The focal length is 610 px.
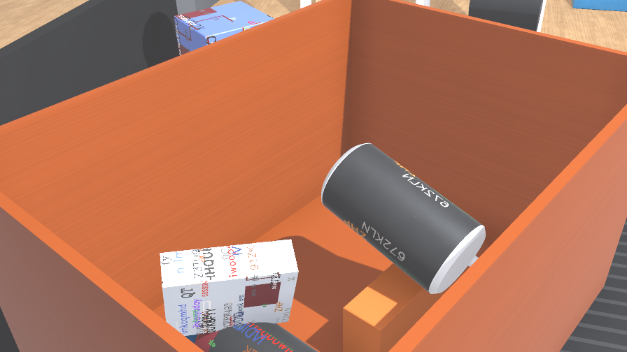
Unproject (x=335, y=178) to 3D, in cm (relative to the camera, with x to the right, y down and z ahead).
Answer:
(1.7, 0.2, 48.6)

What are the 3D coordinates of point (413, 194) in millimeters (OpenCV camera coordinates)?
(76, 14, 466)

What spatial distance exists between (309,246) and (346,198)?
149mm

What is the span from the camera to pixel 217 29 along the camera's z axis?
59.6cm

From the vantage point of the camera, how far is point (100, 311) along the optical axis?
0.917 ft

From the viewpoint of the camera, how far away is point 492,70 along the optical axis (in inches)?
21.18

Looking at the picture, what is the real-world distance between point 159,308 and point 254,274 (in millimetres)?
183

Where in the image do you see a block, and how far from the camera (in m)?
(385, 311), 0.470 m

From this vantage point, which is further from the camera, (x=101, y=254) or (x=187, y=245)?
(x=187, y=245)

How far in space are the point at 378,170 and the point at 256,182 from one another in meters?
0.159

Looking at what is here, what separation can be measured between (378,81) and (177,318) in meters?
0.327

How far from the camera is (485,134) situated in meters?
0.572

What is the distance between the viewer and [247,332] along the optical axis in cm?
44.8

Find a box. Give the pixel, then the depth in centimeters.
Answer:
[228,286], 40.8 centimeters

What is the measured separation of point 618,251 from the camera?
1.982 feet

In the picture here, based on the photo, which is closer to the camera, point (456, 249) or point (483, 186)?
point (456, 249)

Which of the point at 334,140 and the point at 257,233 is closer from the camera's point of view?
the point at 257,233

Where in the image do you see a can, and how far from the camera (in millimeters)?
(402, 217), 458 millimeters

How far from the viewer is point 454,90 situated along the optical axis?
574 mm

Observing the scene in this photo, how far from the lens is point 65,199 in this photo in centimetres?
43.8
